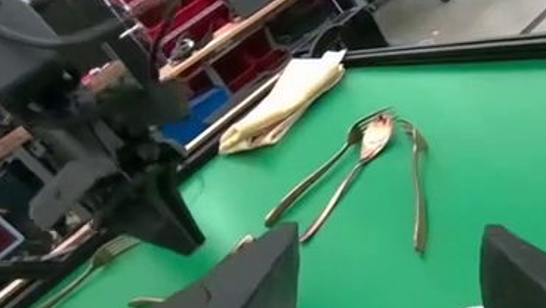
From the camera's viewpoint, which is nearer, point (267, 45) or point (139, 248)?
point (139, 248)

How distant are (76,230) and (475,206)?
0.671 meters

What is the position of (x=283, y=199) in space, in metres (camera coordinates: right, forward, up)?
(0.013, 0.507, -0.048)

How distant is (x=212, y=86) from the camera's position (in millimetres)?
3502

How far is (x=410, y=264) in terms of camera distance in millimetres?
309

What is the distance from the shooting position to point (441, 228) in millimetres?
318

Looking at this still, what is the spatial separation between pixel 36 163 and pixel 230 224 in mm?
2480

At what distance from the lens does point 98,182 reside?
1.198ft

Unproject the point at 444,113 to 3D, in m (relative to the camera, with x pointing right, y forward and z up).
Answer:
(0.167, 0.447, 0.040)

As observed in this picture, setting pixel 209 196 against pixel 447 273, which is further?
pixel 209 196

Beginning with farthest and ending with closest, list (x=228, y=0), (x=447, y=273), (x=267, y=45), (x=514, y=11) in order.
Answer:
(x=267, y=45) > (x=228, y=0) > (x=514, y=11) > (x=447, y=273)

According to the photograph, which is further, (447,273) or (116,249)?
(116,249)

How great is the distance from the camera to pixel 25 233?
265.6cm

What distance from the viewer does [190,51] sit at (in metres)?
3.378

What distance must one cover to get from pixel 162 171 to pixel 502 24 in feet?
9.526

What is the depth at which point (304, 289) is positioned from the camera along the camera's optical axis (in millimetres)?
360

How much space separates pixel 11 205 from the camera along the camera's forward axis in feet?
8.633

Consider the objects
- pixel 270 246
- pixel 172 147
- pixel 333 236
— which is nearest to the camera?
pixel 270 246

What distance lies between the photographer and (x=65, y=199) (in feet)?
1.099

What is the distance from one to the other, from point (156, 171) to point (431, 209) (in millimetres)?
216

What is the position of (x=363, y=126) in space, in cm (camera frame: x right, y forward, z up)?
(9.7, 50.1, 2.9)

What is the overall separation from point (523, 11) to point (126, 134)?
9.841ft

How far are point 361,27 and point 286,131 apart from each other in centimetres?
227.3
